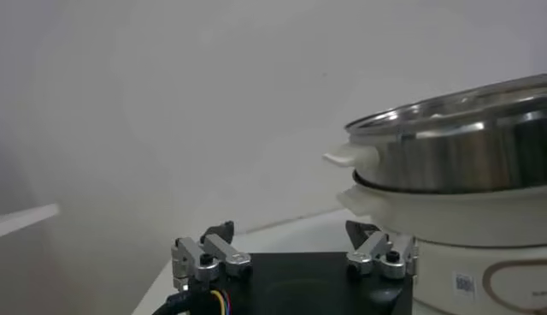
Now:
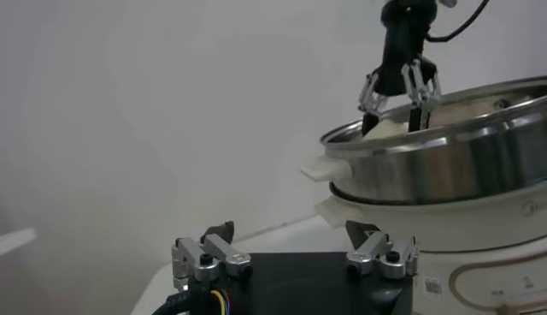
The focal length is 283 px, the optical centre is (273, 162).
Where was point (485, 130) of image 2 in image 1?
[531, 115]
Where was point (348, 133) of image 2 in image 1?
[375, 123]
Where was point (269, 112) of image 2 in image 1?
[291, 104]
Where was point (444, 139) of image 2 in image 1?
[482, 124]
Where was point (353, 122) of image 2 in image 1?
[381, 113]
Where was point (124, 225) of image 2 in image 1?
[143, 211]
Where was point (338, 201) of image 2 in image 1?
[362, 190]
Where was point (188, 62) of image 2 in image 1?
[212, 51]
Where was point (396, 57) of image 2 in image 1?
moved
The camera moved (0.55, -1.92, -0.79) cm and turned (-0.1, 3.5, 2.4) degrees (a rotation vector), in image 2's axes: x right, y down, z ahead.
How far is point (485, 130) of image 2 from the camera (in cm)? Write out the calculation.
In image 1: (531, 115)
Lens distortion: small
With the camera's turn undone = (531, 115) rotated by (0.1, -3.5, -2.4) degrees = (499, 107)
Shift in y = 107 - 130 = -23 px
Pixels from centre = 107 - 162 = -55 px
Depth = (focal length * move down - pixels from centre * move ahead) / shift = (283 * (-1.92) - (-55) * (-0.79)) / (-23) = (-543.36 - 43.45) / (-23) = -586.81 / (-23) = 25.5 cm
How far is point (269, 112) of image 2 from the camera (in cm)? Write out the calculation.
In image 1: (291, 104)
Lens distortion: small
With the camera's turn undone = (291, 104) rotated by (0.1, -3.5, -2.4) degrees = (271, 103)
Shift in y = 103 - 112 = -9 px, too small to triangulate
Depth: about 67.8 cm
